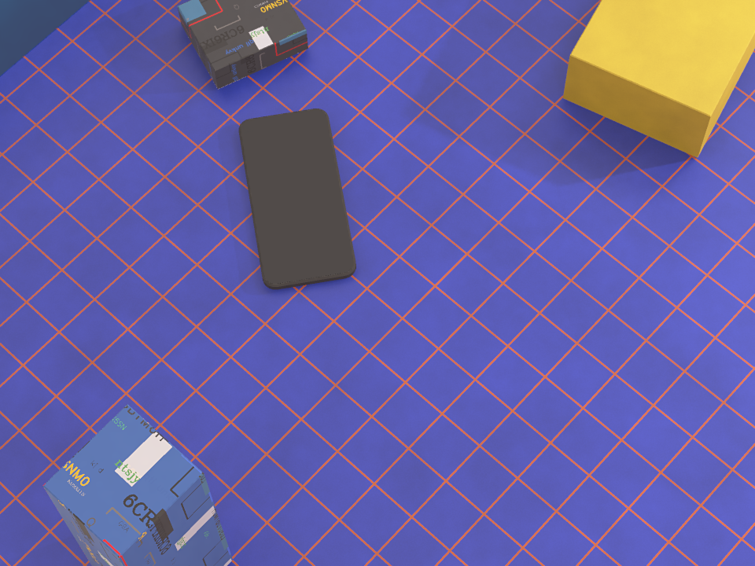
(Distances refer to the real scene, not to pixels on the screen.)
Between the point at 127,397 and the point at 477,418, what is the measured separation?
0.867 ft

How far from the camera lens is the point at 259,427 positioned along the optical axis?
127.8cm

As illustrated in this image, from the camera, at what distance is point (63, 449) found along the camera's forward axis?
4.177 ft

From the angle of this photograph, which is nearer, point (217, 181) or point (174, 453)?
point (174, 453)

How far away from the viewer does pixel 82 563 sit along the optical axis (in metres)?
1.236

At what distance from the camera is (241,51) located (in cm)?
138.3

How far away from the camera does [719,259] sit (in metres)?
1.331

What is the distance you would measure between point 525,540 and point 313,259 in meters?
0.273

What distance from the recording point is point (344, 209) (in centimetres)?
134.5

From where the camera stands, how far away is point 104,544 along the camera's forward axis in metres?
1.040

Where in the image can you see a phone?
[296, 199]

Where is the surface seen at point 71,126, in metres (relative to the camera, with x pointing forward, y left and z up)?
(1.390, 0.248, 0.127)

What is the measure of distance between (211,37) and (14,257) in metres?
0.238

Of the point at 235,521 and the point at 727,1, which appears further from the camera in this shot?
the point at 727,1

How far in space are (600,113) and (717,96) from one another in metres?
0.106

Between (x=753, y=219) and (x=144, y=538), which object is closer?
(x=144, y=538)

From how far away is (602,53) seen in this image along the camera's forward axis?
1.334m

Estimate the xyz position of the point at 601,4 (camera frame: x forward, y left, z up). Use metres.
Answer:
(1.353, -0.177, 0.220)
